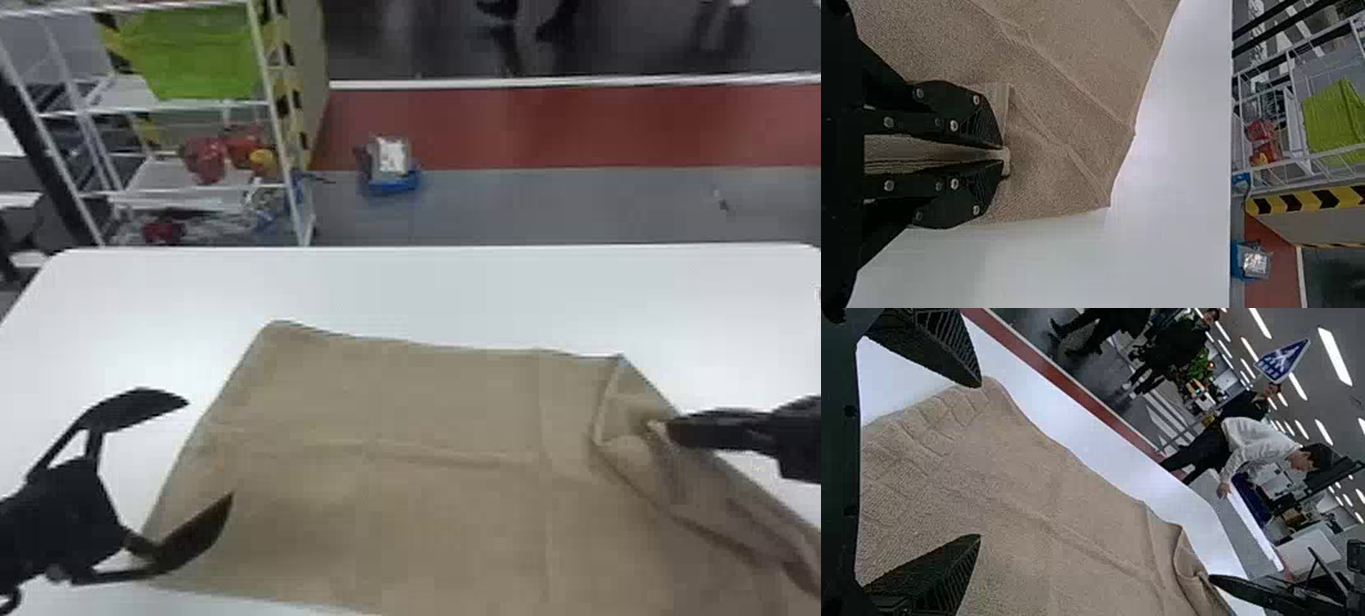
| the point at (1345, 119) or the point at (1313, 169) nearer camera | The point at (1345, 119). |
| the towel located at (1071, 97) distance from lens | 29.8 centimetres. |
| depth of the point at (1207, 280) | 35.3 centimetres. |
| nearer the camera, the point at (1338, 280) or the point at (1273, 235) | The point at (1273, 235). |
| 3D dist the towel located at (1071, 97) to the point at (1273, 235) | 257.5 centimetres. |
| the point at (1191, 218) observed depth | 36.8 centimetres. |
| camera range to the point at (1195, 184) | 39.3 centimetres. |
